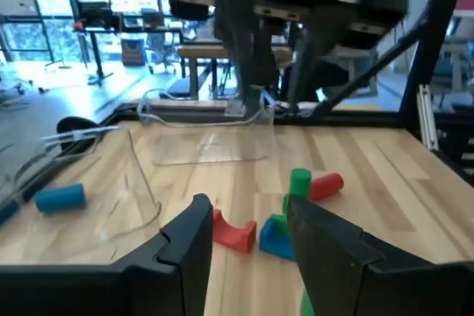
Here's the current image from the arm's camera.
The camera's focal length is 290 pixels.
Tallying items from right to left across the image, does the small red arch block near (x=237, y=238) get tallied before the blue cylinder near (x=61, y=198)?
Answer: yes
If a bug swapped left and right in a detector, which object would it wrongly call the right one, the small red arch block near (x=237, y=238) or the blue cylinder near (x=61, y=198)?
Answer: the blue cylinder
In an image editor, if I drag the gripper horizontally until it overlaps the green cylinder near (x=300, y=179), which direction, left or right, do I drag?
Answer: right
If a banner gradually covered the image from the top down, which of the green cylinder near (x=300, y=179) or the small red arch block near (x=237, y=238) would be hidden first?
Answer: the green cylinder
